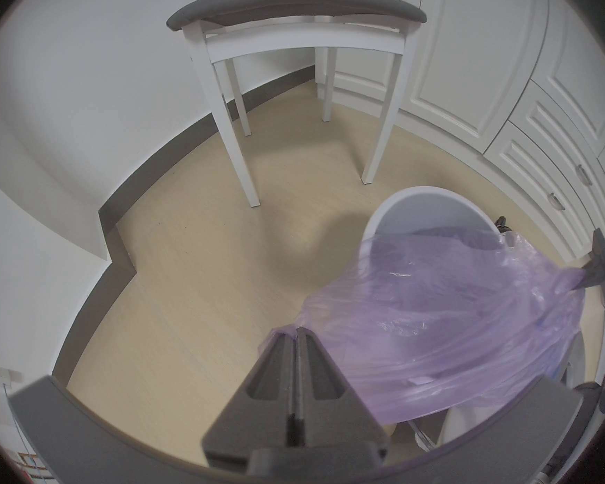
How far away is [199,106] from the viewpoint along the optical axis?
53.1 centimetres

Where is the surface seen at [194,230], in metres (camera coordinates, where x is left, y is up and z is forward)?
(0.306, 0.031, 0.459)

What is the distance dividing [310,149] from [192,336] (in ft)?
2.134

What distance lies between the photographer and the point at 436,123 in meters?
0.521

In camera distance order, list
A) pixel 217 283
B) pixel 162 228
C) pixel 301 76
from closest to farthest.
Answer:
pixel 217 283 → pixel 162 228 → pixel 301 76

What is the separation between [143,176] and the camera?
49.6cm

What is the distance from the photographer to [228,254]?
42.7 cm

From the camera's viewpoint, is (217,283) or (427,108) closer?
(217,283)

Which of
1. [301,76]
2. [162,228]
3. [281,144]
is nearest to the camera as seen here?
[162,228]

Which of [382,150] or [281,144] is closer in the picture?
[382,150]

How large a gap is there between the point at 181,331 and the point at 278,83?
3.718ft

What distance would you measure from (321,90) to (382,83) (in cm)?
32.1

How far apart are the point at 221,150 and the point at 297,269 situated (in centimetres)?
54.4

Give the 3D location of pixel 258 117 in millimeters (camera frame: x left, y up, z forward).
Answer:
(194, 565, 697)

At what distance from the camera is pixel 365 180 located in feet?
1.617

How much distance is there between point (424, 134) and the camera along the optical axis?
1.962ft

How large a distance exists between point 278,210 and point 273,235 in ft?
0.246

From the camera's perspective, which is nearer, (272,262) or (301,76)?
(272,262)

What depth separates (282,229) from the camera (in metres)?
0.452

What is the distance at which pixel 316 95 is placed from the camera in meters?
0.785

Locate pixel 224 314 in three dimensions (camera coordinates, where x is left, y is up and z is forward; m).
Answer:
(0.173, -0.164, 0.365)

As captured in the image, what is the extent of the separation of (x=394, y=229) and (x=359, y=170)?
0.386 metres

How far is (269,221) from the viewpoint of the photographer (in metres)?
0.463
